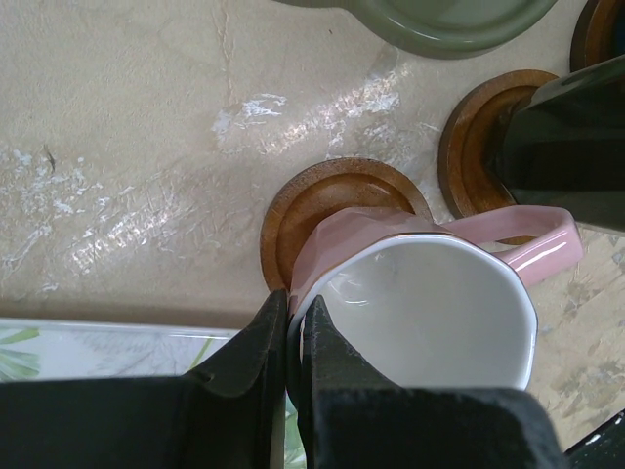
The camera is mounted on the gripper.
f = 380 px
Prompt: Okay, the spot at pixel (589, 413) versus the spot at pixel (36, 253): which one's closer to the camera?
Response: spot at pixel (36, 253)

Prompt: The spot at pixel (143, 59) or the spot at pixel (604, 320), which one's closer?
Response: spot at pixel (143, 59)

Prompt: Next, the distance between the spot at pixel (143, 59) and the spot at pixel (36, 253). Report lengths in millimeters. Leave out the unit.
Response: 122

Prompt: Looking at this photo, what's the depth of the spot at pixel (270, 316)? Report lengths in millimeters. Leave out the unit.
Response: 116

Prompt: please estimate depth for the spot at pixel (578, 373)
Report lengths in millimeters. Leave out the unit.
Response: 291

